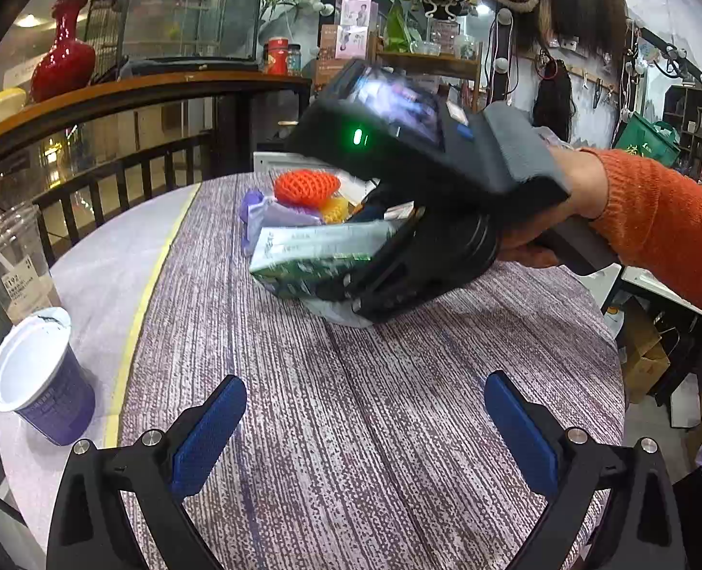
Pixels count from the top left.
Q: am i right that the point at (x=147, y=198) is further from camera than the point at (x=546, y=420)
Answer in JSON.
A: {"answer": true}
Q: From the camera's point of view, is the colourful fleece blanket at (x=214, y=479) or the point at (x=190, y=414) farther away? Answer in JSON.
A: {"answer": null}
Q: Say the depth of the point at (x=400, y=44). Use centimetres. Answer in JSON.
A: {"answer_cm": 69.4}
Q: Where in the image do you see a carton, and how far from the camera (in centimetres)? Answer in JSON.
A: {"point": [317, 252], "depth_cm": 20.1}
